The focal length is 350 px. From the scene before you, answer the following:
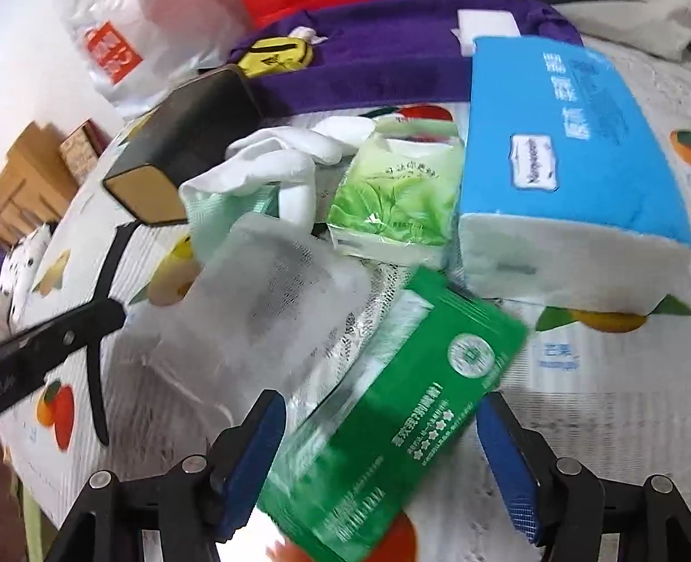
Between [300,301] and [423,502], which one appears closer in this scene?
[423,502]

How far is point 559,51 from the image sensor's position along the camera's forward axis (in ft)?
0.425

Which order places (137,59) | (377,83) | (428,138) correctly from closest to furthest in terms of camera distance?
(428,138), (377,83), (137,59)

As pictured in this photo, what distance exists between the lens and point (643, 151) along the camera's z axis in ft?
0.283

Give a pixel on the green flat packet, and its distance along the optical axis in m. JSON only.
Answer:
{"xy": [403, 420], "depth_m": 0.120}

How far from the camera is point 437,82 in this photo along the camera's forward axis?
20.7cm

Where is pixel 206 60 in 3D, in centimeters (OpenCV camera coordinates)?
(-19.8, -30.5, 37.7)

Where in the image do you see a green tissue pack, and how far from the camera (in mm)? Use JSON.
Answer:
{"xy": [397, 196], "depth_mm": 151}

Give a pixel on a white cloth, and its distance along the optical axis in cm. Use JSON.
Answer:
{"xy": [268, 168], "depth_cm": 17.5}

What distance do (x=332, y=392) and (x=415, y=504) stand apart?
56 mm

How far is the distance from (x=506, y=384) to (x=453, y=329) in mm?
31

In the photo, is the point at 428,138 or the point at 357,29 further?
the point at 357,29

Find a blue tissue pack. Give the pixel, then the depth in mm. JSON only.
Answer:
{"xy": [570, 151], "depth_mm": 95}

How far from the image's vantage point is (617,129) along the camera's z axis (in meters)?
0.094

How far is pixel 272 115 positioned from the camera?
0.269 m

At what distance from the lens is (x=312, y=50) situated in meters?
0.302

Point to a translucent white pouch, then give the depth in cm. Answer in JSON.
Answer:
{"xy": [274, 296], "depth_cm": 17.3}

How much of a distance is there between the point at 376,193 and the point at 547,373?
108 millimetres

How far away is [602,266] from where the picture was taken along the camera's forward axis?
9.5cm

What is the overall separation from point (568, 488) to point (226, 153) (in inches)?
9.93

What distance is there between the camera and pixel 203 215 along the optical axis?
7.39 inches

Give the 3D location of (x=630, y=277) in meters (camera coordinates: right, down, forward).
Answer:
(0.102, -0.003, 0.093)
